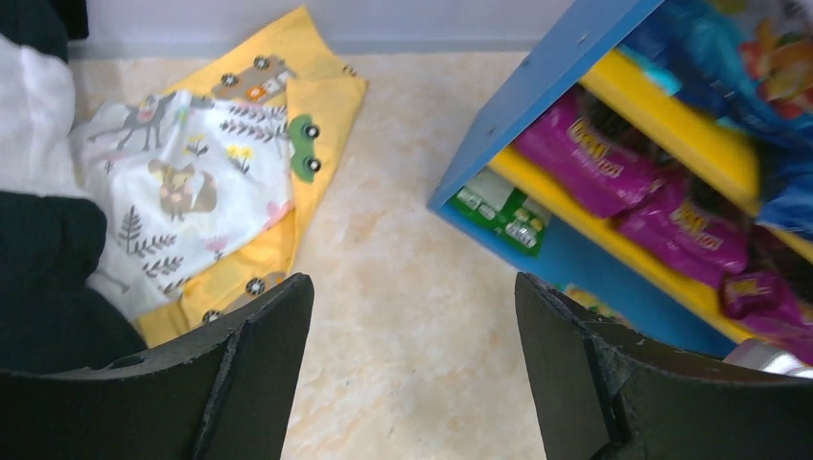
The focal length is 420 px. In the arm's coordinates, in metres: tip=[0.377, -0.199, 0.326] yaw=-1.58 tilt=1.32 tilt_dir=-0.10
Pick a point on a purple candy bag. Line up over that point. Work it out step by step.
Purple candy bag: pixel (608, 176)
Going straight down, the gripper lands at: (301, 372)
Gap right in the image ≈ 0.239 m
Gap up in the image ≈ 0.166 m
Image right, in the arm's axes = (cos(yaw), sin(yaw)) = (cos(-1.58), sin(-1.58)) = (-0.009, -1.000)
Image up, in the arm's axes = (-sin(yaw), cos(yaw)) = (1.000, -0.009)
Move = gap right × image right + gap up × image up = 0.239 × (-0.009, -1.000) + 0.166 × (1.000, -0.009) = (0.164, -0.240) m
New position = tip + move = (0.377, -0.199) + (0.164, -0.240) = (0.541, -0.439) m
Length of the move = √(0.164² + (-0.240)²) = 0.291 m
Lined up before moving (within 0.02 m)? 0.291 ≥ 0.02, so no
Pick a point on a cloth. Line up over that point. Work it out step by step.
Cloth: pixel (181, 155)
Going straight down, the gripper lands at: (301, 372)
Gap right in the image ≈ -0.147 m
Gap up in the image ≈ 0.197 m
Image right, in the arm's axes = (cos(yaw), sin(yaw)) = (cos(-1.58), sin(-1.58)) = (-0.009, -1.000)
Image up, in the arm's axes = (-sin(yaw), cos(yaw)) = (1.000, -0.009)
Move = gap right × image right + gap up × image up = -0.147 × (-0.009, -1.000) + 0.197 × (1.000, -0.009) = (0.198, 0.145) m
New position = tip + move = (0.377, -0.199) + (0.198, 0.145) = (0.575, -0.054) m
Length of the move = √(0.198² + 0.145²) = 0.245 m
Lined up before moving (within 0.02 m)? 0.245 ≥ 0.02, so no
